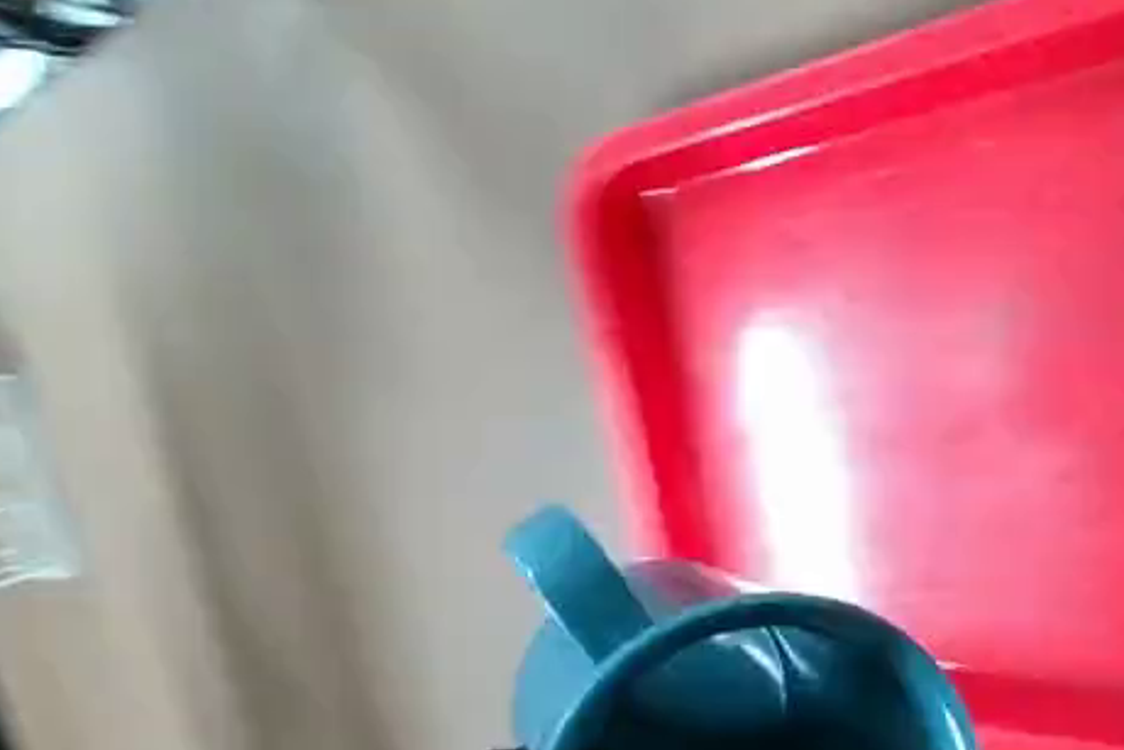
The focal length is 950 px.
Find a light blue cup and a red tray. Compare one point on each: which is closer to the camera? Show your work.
Light blue cup: at (780, 739), depth ≈ 17.6 cm
Red tray: at (985, 311), depth ≈ 33.4 cm
Depths: 17.6 < 33.4
Closer to the camera: light blue cup
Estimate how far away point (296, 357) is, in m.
0.609
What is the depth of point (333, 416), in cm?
60.3
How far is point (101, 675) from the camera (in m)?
1.013
